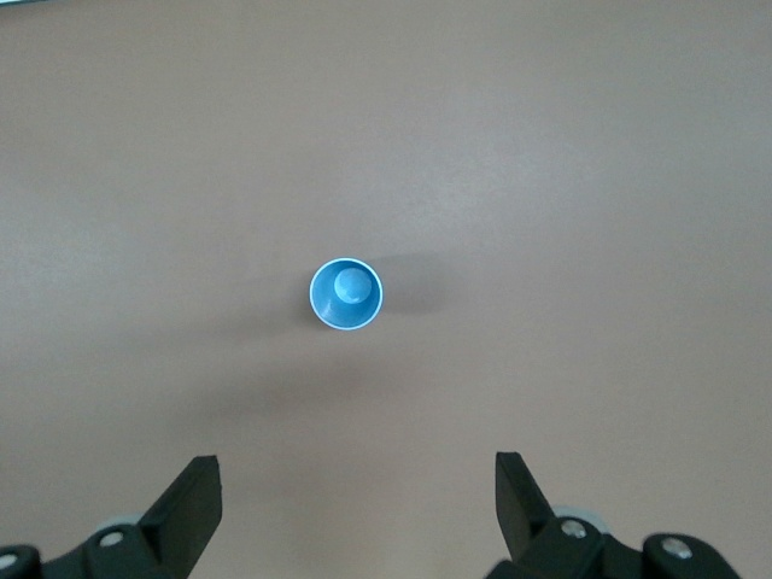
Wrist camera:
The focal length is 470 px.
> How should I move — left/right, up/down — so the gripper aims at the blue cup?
left 1.6 inches, up 0.4 inches
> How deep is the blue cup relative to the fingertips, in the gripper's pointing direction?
17.5 inches
